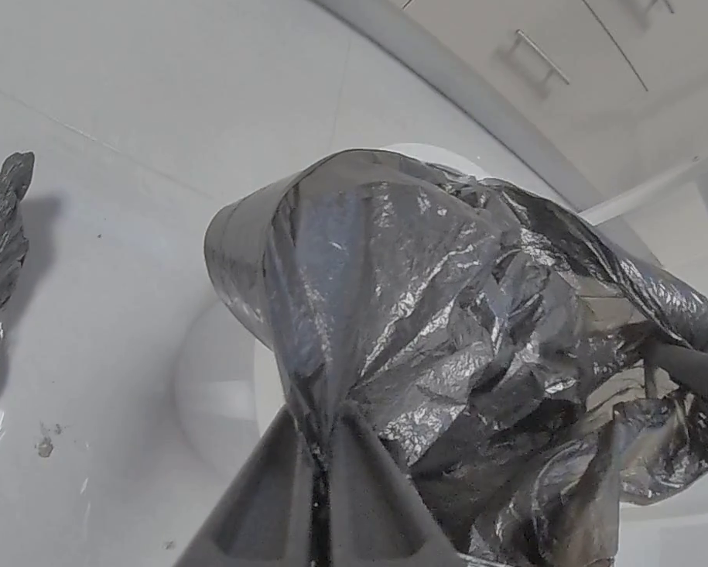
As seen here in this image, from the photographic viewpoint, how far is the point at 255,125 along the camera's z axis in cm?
44.5

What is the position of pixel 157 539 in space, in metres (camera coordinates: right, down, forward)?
(-0.150, 0.215, 0.282)

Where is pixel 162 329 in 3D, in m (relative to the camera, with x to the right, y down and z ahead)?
(-0.164, 0.045, 0.329)

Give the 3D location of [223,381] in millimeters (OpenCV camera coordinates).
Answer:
(-114, 90, 349)

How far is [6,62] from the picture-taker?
10.41 inches

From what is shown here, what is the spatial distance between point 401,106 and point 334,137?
0.197 meters

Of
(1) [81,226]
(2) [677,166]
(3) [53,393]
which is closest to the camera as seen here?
(3) [53,393]

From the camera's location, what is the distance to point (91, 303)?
11.55 inches

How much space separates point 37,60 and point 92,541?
441mm

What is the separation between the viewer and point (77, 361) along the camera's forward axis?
0.910 ft

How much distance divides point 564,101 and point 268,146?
0.581 metres

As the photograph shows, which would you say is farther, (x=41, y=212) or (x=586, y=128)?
(x=586, y=128)

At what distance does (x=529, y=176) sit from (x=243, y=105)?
73.6 cm

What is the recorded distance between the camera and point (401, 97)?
0.660 metres

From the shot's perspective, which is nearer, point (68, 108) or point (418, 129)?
point (68, 108)

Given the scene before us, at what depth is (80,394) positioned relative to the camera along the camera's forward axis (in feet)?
0.898

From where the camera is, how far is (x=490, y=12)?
1.732 feet

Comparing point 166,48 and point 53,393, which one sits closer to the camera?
point 53,393

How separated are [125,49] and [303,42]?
0.287 meters

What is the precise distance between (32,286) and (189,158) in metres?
0.200

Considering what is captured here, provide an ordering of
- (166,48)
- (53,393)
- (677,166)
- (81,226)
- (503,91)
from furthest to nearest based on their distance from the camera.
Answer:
(503,91)
(677,166)
(166,48)
(81,226)
(53,393)

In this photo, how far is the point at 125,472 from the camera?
282mm

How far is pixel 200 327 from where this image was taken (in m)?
0.348
